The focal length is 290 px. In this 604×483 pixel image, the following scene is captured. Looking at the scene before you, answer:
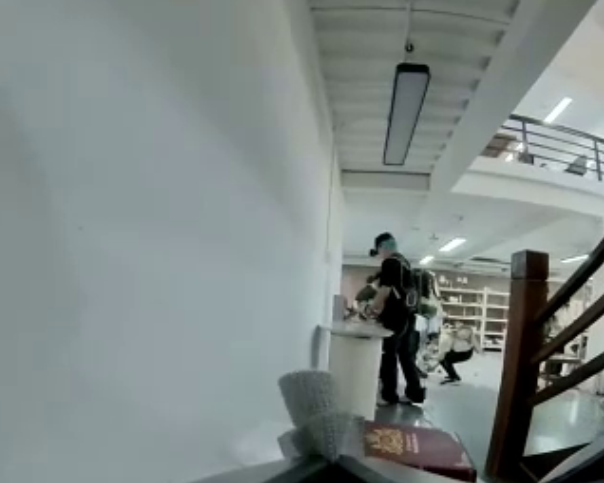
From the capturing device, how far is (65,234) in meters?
0.29

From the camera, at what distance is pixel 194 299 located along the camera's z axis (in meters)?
0.57

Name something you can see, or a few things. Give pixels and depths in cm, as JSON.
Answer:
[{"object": "dark stair railing", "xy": [530, 373], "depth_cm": 111.1}]

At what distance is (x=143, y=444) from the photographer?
1.180 feet

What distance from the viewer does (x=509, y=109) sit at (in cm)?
173.7

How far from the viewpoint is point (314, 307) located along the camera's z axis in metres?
2.02

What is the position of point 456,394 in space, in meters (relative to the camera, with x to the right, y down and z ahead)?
(1.846, 1.748, 2.767)

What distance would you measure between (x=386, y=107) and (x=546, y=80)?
3.11 metres

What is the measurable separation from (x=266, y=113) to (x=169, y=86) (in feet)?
1.76

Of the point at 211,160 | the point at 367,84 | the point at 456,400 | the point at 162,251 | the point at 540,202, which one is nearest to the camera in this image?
the point at 162,251

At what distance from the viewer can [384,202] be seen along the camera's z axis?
435.3cm

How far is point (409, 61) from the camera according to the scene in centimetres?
191.4

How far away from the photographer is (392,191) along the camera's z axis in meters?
3.72

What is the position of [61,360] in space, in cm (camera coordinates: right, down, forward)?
(-28.6, 12.1, 26.5)

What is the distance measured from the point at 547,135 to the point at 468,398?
3.90 m

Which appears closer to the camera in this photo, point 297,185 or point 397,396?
point 297,185

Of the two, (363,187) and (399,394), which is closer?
(399,394)

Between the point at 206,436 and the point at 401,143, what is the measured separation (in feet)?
7.81
